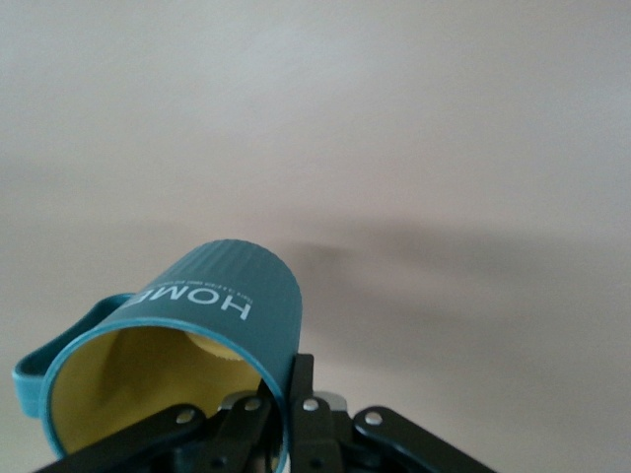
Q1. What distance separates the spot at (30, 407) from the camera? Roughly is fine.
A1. 0.14m

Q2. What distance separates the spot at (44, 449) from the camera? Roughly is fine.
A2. 0.41m

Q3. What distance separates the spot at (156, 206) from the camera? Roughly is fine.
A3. 0.33m

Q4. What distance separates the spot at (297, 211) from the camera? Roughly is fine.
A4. 0.31m

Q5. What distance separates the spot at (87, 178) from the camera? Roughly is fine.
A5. 0.33m

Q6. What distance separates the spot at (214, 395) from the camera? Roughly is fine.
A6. 0.18m

